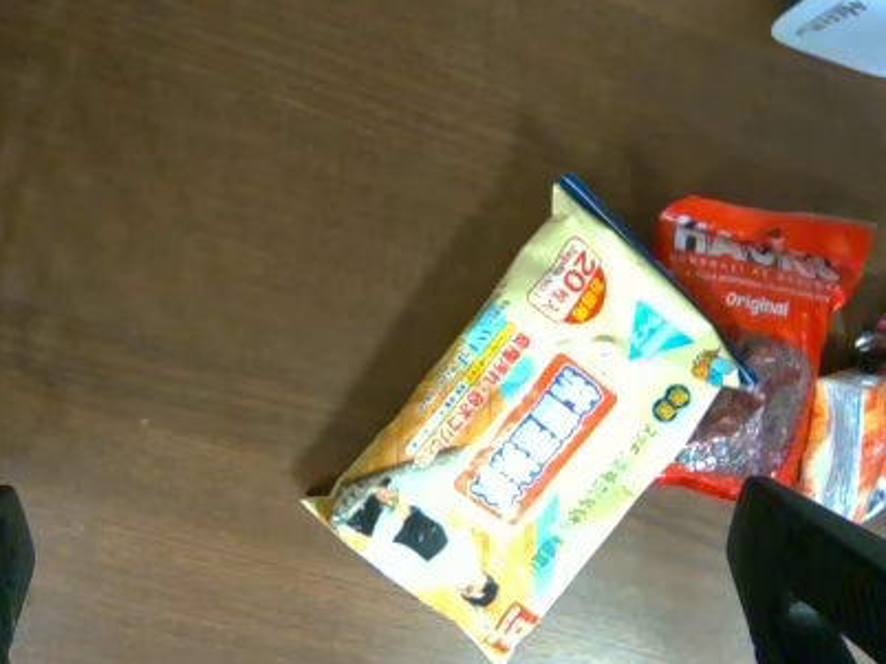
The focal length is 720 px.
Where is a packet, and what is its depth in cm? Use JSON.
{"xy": [488, 490], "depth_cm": 34.5}
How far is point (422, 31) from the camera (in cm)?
37.5
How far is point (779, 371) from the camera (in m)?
0.36
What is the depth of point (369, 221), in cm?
37.5
